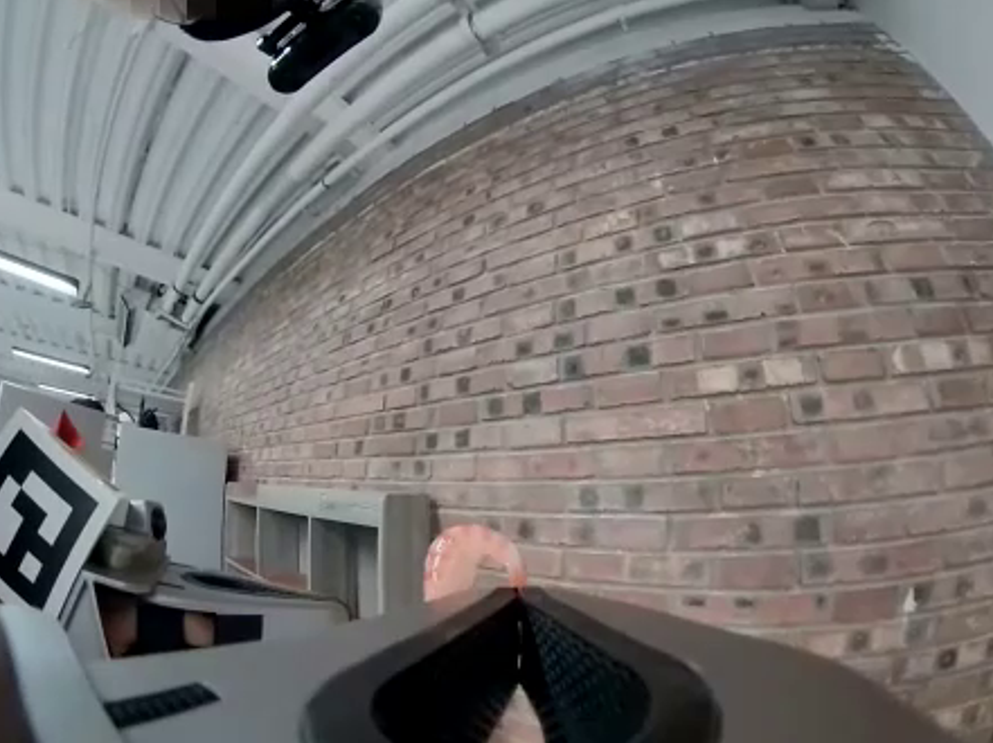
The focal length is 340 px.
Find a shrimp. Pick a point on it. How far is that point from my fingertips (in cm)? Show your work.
Where the fingertips would meet: pixel (497, 581), depth ~ 10.7 cm
Shrimp: pixel (451, 566), depth ~ 12.0 cm
Ahead = object depth - fingertip depth = 12.0 - 10.7 = 1.3 cm
Right of the fingertips ~ -1.8 cm
Down from the fingertips ~ 0.1 cm
Distance = sqrt(ahead**2 + right**2 + down**2) = sqrt(1.3**2 + (-1.8)**2 + 0.1**2) = 2.2 cm
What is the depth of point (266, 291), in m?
1.480
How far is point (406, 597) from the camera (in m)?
0.589
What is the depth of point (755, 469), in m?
0.434
